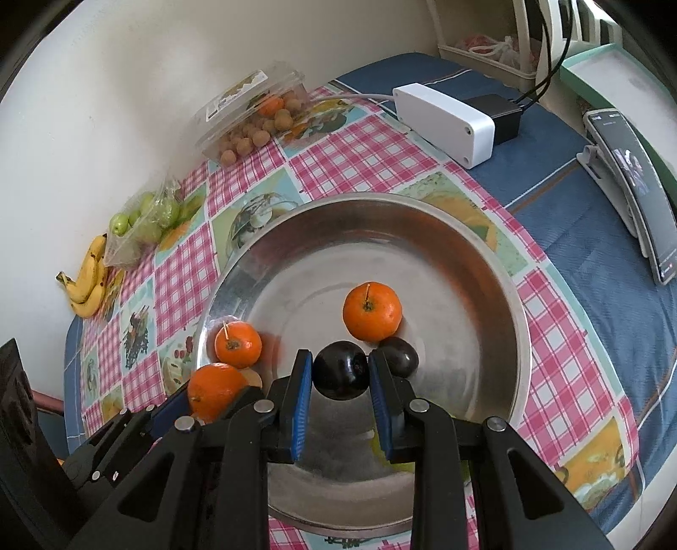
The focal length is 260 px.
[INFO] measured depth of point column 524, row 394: 9.8 cm.
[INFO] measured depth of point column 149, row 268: 32.1 cm.
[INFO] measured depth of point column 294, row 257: 21.1 cm.
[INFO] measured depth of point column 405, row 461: 6.5 cm.
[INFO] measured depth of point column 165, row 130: 31.7 cm.
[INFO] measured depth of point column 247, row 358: 18.0 cm.
